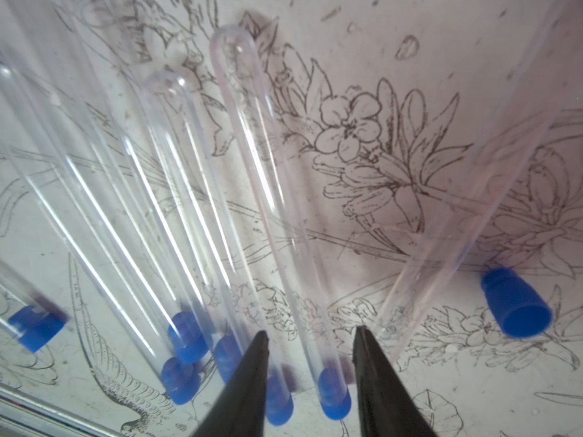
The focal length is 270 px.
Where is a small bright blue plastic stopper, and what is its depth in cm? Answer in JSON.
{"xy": [191, 347], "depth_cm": 12.6}
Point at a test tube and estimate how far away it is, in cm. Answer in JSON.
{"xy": [238, 68], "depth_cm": 8.4}
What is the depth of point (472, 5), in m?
0.07
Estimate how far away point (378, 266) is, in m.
0.11
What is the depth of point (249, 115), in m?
0.09
